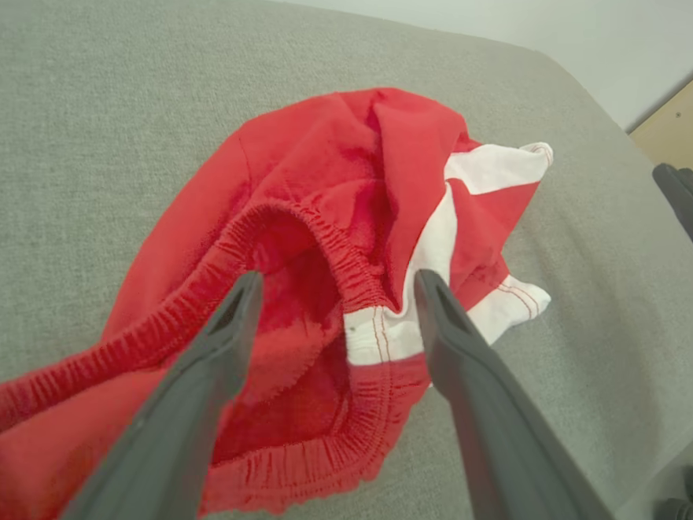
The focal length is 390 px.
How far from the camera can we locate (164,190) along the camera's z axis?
0.194 m

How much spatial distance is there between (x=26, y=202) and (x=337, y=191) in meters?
0.144

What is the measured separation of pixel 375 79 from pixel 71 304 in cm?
28.4

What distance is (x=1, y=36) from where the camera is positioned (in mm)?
209

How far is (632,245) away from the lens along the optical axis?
1.183 ft

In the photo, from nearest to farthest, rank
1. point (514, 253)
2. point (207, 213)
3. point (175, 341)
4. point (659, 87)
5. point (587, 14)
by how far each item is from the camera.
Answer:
1. point (175, 341)
2. point (207, 213)
3. point (514, 253)
4. point (587, 14)
5. point (659, 87)

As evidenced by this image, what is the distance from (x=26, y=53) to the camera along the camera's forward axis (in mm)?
208

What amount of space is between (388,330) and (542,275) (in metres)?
0.180

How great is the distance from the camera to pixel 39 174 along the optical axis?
17.3 centimetres

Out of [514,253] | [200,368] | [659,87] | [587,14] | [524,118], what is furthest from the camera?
[659,87]

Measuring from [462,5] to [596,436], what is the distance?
0.663m

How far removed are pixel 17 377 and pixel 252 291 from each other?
11.1 centimetres

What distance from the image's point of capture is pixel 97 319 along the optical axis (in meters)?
0.153

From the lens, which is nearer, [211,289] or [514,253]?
[211,289]

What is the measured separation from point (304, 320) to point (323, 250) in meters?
0.037

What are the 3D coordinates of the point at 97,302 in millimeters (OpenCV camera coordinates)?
(-106, 18, 156)

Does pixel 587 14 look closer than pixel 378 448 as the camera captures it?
No

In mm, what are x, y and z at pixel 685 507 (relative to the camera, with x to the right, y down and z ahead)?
(564, 411, 600)

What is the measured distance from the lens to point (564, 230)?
1.069 ft

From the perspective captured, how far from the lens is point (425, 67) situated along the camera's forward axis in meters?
0.380

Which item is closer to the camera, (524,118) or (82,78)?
(82,78)

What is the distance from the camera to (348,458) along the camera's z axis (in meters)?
0.148

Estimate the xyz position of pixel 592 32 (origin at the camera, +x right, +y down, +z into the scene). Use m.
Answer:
(0.508, -0.470, 0.788)
